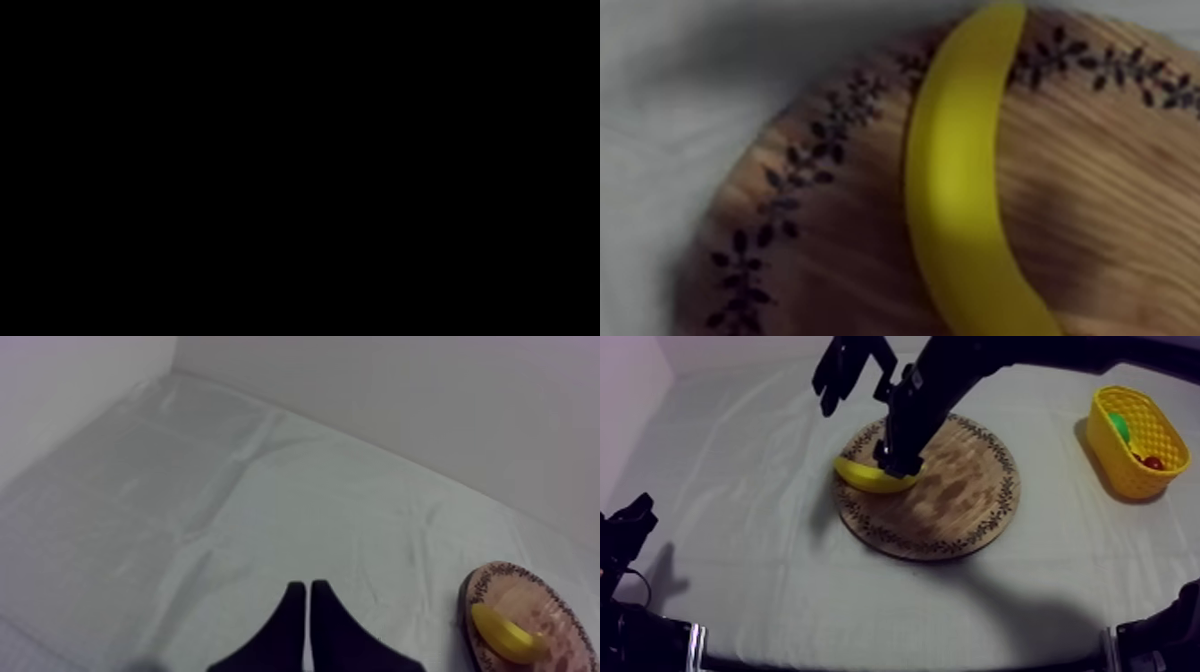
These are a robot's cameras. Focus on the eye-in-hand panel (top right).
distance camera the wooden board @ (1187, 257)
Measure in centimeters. Around 27.5 centimeters.
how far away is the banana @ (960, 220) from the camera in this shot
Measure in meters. Around 0.235 meters.
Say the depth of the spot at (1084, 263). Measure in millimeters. Around 271 millimeters.
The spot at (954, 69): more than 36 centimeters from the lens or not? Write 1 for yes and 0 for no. 0
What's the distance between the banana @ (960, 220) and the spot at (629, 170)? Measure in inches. Around 5.1 inches.
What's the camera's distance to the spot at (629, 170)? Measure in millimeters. Around 261 millimeters.
